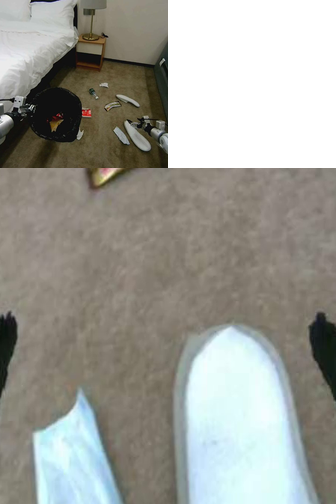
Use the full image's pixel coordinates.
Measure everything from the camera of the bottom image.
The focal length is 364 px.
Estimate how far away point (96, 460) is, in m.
0.259
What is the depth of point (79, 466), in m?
0.254
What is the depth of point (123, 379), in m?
0.289
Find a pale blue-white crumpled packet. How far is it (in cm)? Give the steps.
Location: (79, 496)
Edges: (35, 480), (115, 478)
Apparent span = √((115 - 35)² + (480 - 478)²) = 80 px
Physical span ≈ 5.6 cm
Distance from the camera = focal length · physical span / apparent span = 364 · 5.6 / 80 = 25.5 cm
